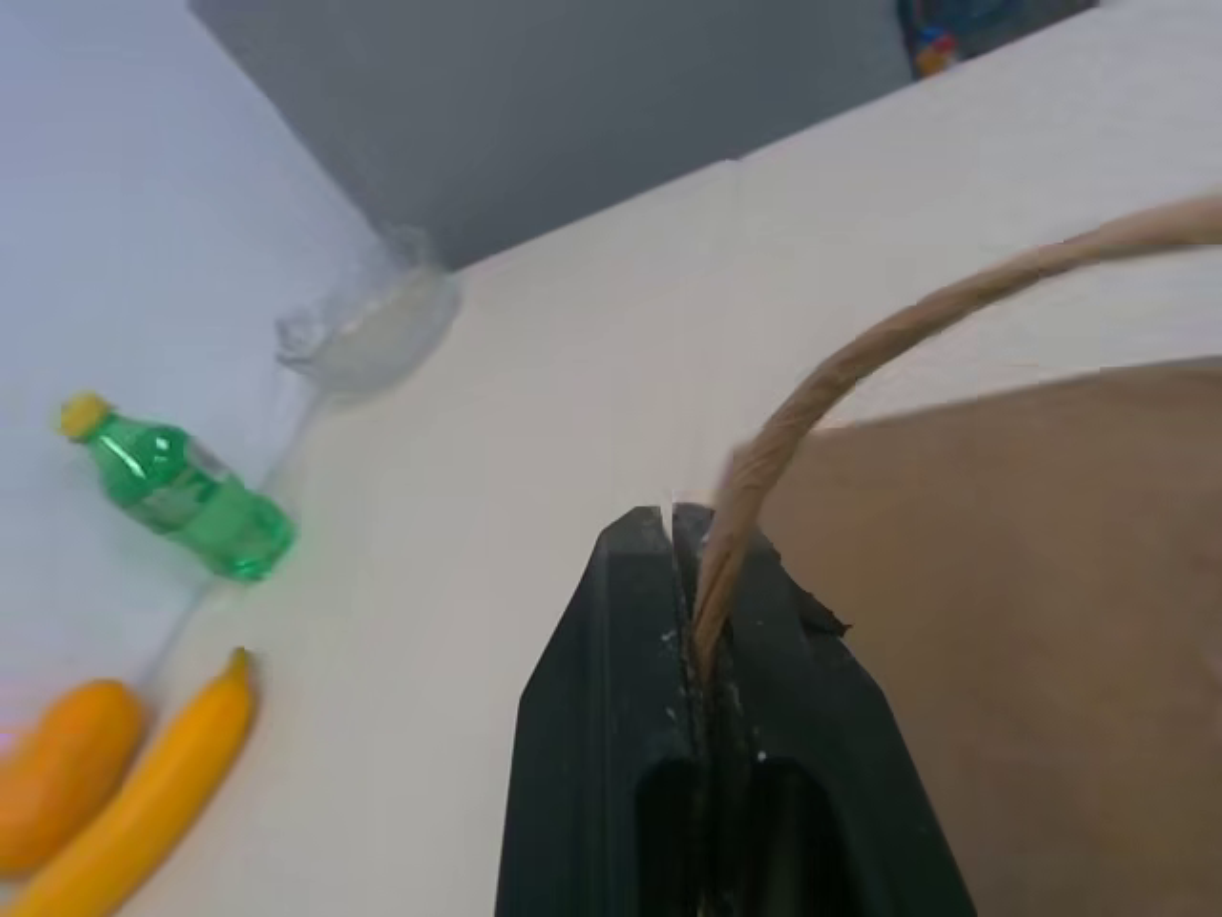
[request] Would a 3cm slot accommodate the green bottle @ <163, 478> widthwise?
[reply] no
